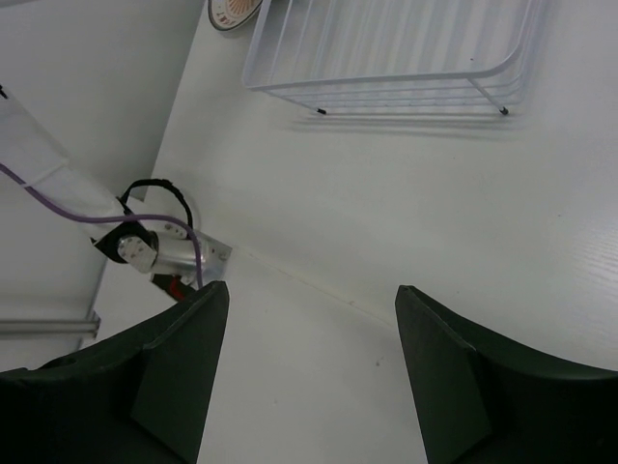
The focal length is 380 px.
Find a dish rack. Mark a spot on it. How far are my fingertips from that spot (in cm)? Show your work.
Where the fingertips would meet: at (308, 292), depth ≈ 14.9 cm
Dish rack: at (352, 57), depth ≈ 49.5 cm
Forward = object depth - fingertip depth = 49.5 - 14.9 = 34.6 cm
Right of the fingertips ≈ 5.1 cm
Down from the fingertips ≈ -25.6 cm
Total distance = √(forward² + right² + down²) = √(34.6² + 5.1² + (-25.6)²) = 43.3 cm
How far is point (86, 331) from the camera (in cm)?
81.4
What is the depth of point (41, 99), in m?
0.71
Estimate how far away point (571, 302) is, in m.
0.30
